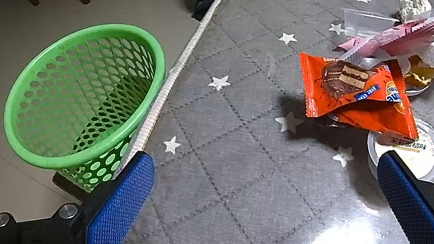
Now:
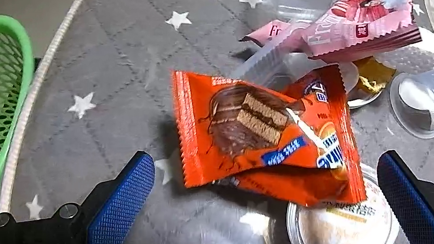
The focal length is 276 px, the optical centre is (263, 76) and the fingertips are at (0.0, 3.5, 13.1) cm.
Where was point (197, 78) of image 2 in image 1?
[313, 58]
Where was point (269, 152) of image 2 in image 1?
[359, 93]
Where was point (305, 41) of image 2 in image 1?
[376, 43]
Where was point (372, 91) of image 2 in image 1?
[422, 84]
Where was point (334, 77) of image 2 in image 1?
[395, 66]
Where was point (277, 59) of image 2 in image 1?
[358, 58]
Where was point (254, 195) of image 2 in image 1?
[346, 133]
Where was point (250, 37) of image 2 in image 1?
[340, 47]
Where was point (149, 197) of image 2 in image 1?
[270, 139]
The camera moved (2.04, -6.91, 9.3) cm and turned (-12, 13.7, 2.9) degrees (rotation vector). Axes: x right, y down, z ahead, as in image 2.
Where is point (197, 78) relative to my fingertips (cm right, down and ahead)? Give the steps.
Same point in image 1: (313, 58)
Lens distortion: small
Corrected for the turn = (313, 58) rotated by (12, -13.7, -2.9) degrees = (244, -2)
Shift in y = -2 - 78 = -80 px
Pixels from centre = -2 - 76 = -78 px
Depth = (focal length * move down - pixels from centre * move ahead) / shift = (276 * (-6.91) - (-78) * 9.3) / (-80) = (-1907.16 - (-725.4)) / (-80) = -1181.76 / (-80) = 14.8 cm
Right of the camera = (x - centre x) * depth / focal length = (197 - 263) * 14.8 / 276 = -3.5 cm
Down from the camera = (y - centre y) * depth / focal length = (78 - 76) * 14.8 / 276 = 0.1 cm
Offset = (right, down, depth) - fingertips = (-3.5, 0.1, 14.8) - (0.0, 3.5, 13.1) = (-3.5, -3.4, 1.7) cm
If I closed now, would that point be between the fingertips? no
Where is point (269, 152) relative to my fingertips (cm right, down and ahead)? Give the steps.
Same point in image 1: (359, 93)
Lens distortion: small
Corrected for the turn = (359, 93) rotated by (12, -13.7, -2.9) degrees = (289, 32)
Shift in y = 32 - 152 = -120 px
Pixels from centre = 32 - 76 = -44 px
Depth = (focal length * move down - pixels from centre * move ahead) / shift = (276 * (-6.91) - (-44) * 9.3) / (-120) = (-1907.16 - (-409.2)) / (-120) = -1497.96 / (-120) = 12.5 cm
Right of the camera ≈ 0.3 cm
Down from the camera ≈ 3.6 cm
Offset = (right, down, depth) - fingertips = (0.3, 3.6, 12.5) - (0.0, 3.5, 13.1) = (0.3, 0.1, -0.6) cm
If I closed now, would that point be between the fingertips? yes
